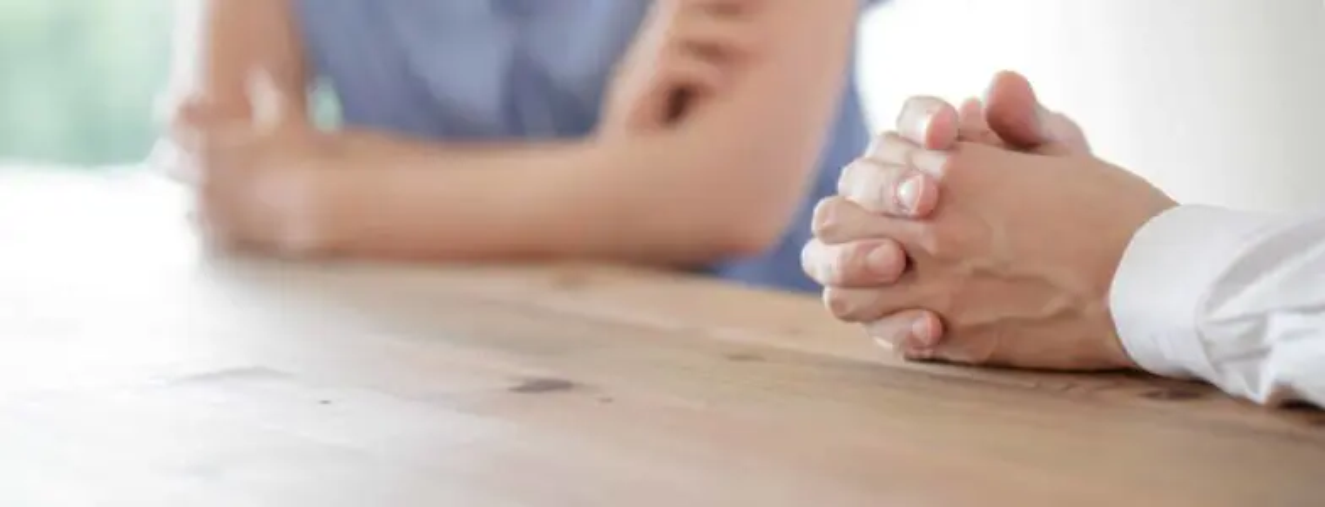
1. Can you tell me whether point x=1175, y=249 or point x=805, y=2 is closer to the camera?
point x=1175, y=249
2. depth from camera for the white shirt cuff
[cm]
~116.2 cm
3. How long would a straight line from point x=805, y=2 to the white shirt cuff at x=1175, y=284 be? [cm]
~59.0 cm
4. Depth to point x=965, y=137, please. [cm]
~127.2 cm
